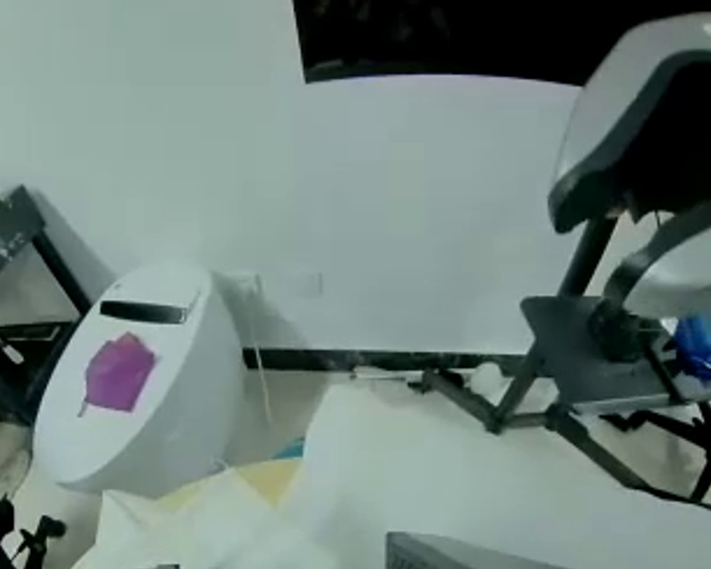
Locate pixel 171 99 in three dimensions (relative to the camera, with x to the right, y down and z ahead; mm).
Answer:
(-380, -431, 701)

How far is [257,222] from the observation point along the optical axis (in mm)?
909

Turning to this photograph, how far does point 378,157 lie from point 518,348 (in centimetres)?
78.1

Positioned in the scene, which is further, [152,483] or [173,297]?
[173,297]

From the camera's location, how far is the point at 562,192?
101 millimetres

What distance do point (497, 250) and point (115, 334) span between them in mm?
1017

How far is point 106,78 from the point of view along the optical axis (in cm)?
64.6

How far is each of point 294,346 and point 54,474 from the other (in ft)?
2.752

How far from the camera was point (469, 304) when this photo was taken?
3.512ft

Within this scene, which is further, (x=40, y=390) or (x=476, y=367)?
(x=476, y=367)

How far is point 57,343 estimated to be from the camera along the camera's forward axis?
2.960 feet

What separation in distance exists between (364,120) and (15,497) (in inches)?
63.31

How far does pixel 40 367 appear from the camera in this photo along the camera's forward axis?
82.7 cm

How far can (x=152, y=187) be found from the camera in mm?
825

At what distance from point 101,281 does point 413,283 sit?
100.4 centimetres

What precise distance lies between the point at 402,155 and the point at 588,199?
76.1 centimetres

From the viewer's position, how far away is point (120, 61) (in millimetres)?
633

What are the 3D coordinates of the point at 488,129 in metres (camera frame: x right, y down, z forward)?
(0.293, -0.343, 0.776)

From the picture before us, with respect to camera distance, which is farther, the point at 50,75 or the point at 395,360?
the point at 395,360

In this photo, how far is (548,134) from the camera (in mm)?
774

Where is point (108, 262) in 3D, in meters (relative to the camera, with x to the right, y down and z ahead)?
(-0.765, -0.105, 0.958)
